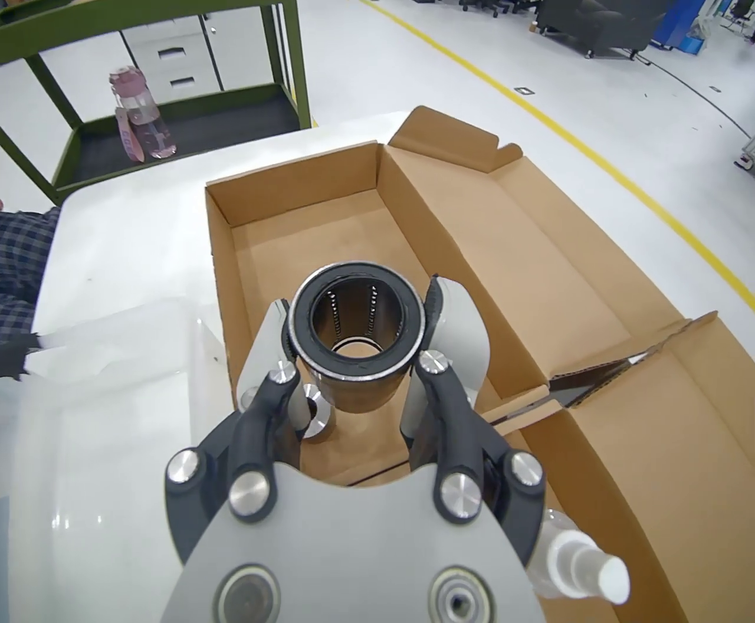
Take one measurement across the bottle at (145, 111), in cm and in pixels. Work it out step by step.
Actual span ≈ 7.8 cm
Opposite edges: (128, 119), (156, 107)
Span in pixels = √((156 - 128)² + (119 - 107)²) = 30 px
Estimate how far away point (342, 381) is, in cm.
9.6
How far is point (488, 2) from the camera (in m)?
2.993
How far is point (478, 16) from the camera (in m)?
2.853
